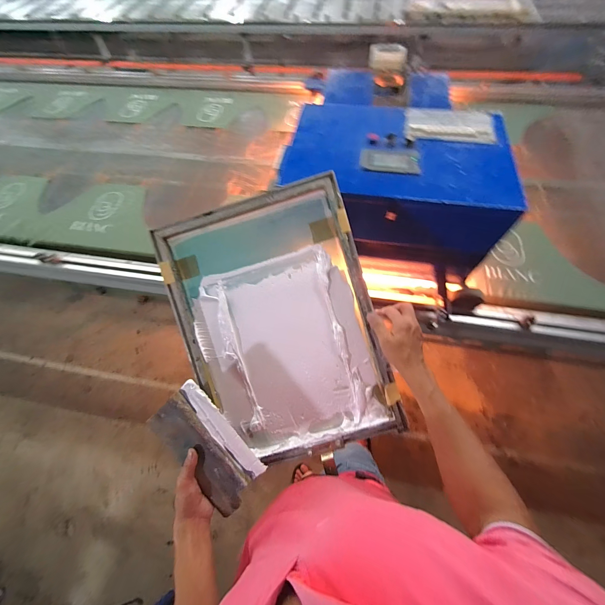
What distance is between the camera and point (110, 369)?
4.709 feet

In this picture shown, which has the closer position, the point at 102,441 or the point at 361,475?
the point at 361,475

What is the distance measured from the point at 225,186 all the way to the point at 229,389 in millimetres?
934

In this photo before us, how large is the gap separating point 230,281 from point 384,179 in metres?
0.447

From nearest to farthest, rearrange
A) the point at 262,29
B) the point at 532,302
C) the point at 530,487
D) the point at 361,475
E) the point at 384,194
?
the point at 361,475
the point at 384,194
the point at 532,302
the point at 530,487
the point at 262,29

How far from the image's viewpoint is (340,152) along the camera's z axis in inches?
29.10

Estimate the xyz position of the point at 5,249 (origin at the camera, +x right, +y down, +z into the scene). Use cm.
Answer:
(-108.9, -19.3, 102.5)

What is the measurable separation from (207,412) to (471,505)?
0.421 meters

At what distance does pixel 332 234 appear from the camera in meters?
0.592

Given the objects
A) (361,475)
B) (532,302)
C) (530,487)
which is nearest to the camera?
(361,475)

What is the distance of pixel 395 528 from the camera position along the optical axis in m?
0.258

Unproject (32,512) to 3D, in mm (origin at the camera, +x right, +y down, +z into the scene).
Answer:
(-1054, 819, 1091)

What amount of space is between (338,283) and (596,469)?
1556 millimetres

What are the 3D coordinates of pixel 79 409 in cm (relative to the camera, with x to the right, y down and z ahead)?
(-107.4, 51.3, 134.5)

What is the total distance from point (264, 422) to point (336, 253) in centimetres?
39.1

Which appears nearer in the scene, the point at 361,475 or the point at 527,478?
the point at 361,475

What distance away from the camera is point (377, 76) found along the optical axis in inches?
52.31

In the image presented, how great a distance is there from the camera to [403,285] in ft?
3.131

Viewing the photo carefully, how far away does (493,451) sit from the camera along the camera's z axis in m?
1.248

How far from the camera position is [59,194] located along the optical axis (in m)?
1.193

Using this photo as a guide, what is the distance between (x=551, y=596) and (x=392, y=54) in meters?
1.709

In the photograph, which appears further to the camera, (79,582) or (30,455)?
(30,455)

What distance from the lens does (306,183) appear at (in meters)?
0.567
